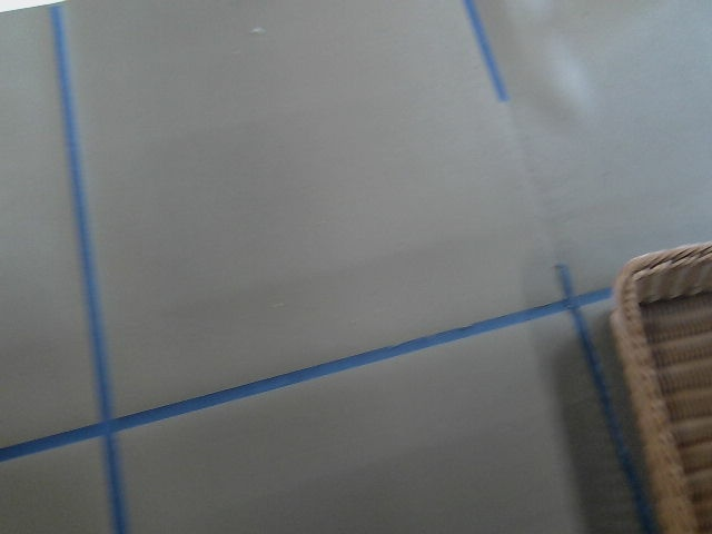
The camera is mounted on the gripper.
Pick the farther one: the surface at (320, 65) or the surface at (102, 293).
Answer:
surface at (320, 65)
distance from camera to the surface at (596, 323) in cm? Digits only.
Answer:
45.8
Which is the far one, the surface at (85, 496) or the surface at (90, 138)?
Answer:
surface at (90, 138)
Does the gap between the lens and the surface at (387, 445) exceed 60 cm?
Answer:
Nope.
